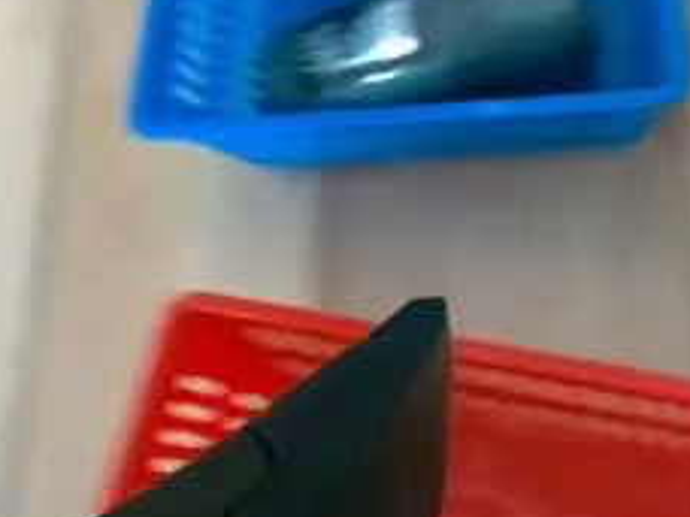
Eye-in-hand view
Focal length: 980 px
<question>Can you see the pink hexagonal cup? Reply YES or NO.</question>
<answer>NO.</answer>
<question>Give the pixel coordinates of a blue basket. (Use 'null' if it's out of view.)</question>
<answer>(425, 28)</answer>
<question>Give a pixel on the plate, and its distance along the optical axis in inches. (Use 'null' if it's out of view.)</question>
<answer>null</answer>
<question>ok so the point at (25, 37) and the point at (237, 400), which one is further away from the camera in this shot
Reply in plain English.</question>
<answer>The farther one is the point at (25, 37).</answer>
<question>Is the point at (555, 80) or the point at (279, 406) the nearer one? Reply in plain English.</question>
<answer>The point at (279, 406), I think.</answer>
